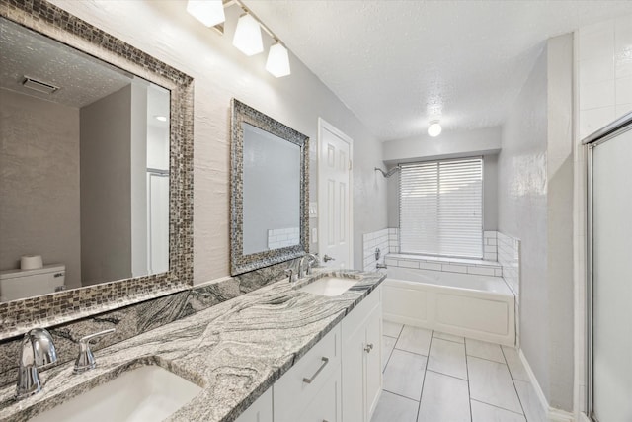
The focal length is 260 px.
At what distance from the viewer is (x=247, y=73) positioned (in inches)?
55.7

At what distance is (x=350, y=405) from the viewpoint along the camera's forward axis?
1261 millimetres

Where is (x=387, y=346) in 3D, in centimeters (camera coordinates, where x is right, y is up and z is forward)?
(71, -135, 257)

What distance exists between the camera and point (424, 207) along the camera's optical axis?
415cm

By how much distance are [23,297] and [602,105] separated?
2.73 m

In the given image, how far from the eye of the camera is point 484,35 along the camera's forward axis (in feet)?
5.29

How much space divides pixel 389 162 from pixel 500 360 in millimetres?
2845

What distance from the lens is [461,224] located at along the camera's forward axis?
3.90 m

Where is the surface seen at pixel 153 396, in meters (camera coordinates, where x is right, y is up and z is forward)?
(-0.46, -0.52, 0.73)

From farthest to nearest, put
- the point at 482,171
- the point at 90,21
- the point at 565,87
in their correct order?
1. the point at 482,171
2. the point at 565,87
3. the point at 90,21

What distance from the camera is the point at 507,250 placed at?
118 inches

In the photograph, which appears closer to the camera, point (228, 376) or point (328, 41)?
point (228, 376)

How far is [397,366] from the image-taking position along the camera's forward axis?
224 cm

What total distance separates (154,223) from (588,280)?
2.29 meters

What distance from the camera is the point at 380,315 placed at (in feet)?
5.77

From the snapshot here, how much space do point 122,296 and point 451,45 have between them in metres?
2.25

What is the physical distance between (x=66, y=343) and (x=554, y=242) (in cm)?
240

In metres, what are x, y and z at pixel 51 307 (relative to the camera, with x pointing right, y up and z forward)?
(-0.72, -0.27, 0.71)

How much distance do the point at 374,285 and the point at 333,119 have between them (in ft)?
5.16

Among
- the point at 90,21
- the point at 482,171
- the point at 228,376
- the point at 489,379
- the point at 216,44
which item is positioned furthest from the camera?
the point at 482,171

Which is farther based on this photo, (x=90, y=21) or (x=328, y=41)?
(x=328, y=41)

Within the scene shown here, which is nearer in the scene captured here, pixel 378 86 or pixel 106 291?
pixel 106 291

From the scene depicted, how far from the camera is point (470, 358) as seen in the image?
236 centimetres
